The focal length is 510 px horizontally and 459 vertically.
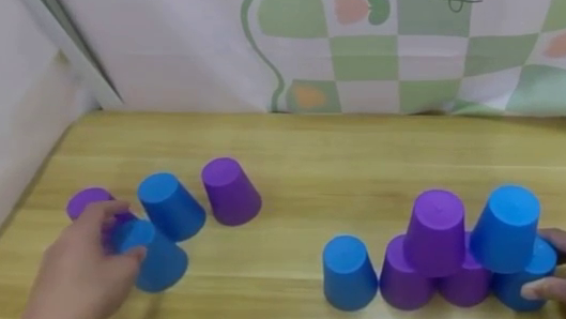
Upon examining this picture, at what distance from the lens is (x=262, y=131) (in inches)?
30.17

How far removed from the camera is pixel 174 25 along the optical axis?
0.66 m

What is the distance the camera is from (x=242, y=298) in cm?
61.2

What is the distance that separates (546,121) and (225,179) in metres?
0.44

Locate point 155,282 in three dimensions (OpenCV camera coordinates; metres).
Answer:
(-0.134, 0.145, 0.631)

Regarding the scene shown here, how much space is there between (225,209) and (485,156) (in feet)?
1.11

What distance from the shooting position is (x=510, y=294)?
525 mm

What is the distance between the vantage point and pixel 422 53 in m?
0.60

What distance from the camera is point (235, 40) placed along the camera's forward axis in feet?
2.17

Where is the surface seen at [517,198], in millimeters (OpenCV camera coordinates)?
(201, 39, 427)

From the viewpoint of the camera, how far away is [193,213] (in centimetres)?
67.4

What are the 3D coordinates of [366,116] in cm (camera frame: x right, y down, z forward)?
(12.2, -6.9, 74.2)

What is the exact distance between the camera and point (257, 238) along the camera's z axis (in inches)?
25.88

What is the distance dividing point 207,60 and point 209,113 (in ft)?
0.41

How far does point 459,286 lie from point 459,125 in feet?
0.85

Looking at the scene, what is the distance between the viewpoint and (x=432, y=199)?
0.44m

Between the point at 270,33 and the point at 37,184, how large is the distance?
1.236ft

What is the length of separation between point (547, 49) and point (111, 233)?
1.808ft
